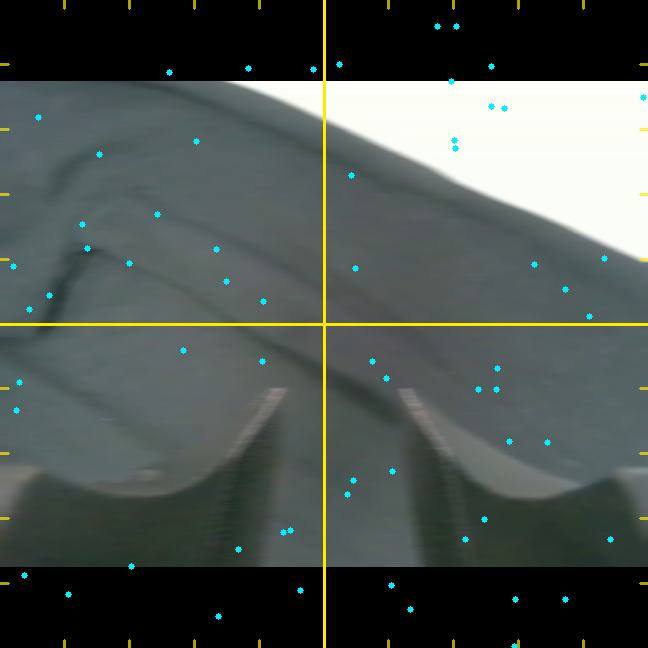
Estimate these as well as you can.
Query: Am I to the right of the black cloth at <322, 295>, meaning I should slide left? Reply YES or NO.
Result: YES
